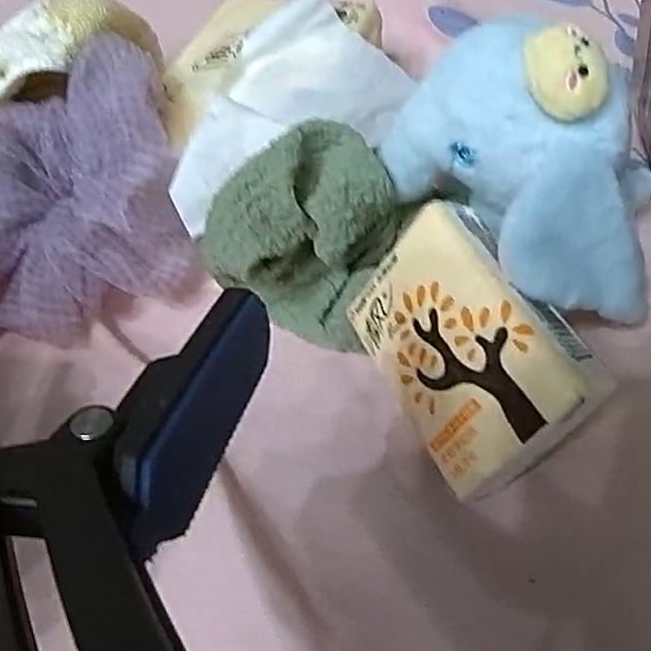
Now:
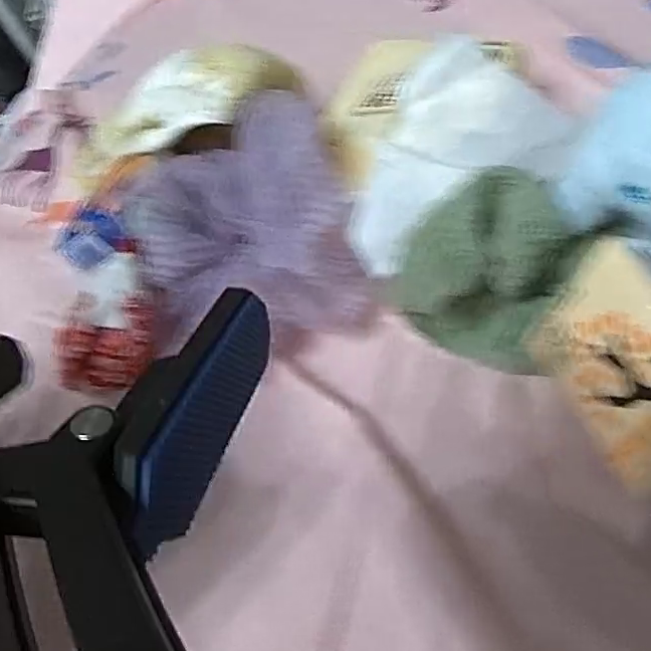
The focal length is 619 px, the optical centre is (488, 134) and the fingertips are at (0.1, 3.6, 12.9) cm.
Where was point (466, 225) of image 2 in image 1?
[283, 183]
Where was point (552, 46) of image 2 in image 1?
[412, 13]
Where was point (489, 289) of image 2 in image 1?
[310, 255]
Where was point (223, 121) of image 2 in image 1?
[61, 68]
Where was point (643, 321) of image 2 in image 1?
[467, 295]
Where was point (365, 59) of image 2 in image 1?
[217, 16]
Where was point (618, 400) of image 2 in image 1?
[439, 382]
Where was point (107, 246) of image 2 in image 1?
out of view
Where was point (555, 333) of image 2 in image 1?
[379, 305]
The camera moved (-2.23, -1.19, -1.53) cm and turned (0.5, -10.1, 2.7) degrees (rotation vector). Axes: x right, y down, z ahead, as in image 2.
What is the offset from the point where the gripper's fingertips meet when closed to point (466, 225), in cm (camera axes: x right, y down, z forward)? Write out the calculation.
In image 1: (283, 183)
Lens distortion: too large to triangulate
Estimated depth ≈ 20.6 cm
Right of the camera = (x - centre x) * depth / focal length = (466 - 488) * 20.6 / 619 = -0.7 cm
Down from the camera = (y - centre y) * depth / focal length = (225 - 134) * 20.6 / 619 = 3.0 cm
Offset = (right, down, depth) - fingertips = (-0.7, 3.0, 20.6) - (0.1, 3.6, 12.9) = (-0.8, -0.6, 7.7) cm
Between the fingers? no
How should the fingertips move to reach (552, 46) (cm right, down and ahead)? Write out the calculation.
In image 1: (412, 13)
Lens distortion: small
Without the rotation = (412, 13) rotated by (-0.5, 10.1, -2.7) degrees = (516, 21)
Parallax in x = 516 - 552 = -36 px
Pixels from centre = 516 - 488 = 28 px
Depth = (focal length * move right - pixels from centre * move ahead) / parallax = (619 * (-2.23) - 28 * (-1.53)) / (-36) = (-1380.37 - (-42.84)) / (-36) = -1337.53 / (-36) = 37.2 cm
Right of the camera = (x - centre x) * depth / focal length = (552 - 488) * 37.2 / 619 = 3.8 cm
Down from the camera = (y - centre y) * depth / focal length = (46 - 134) * 37.2 / 619 = -5.3 cm
Offset = (right, down, depth) - fingertips = (3.8, -5.3, 37.2) - (0.1, 3.6, 12.9) = (3.7, -8.9, 24.3) cm
Between the fingers? no
